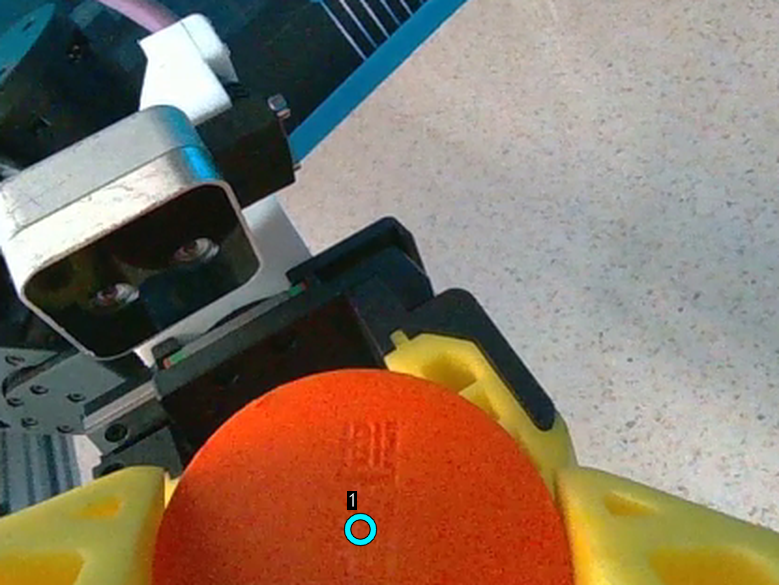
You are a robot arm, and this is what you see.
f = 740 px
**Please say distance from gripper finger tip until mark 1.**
0.016m

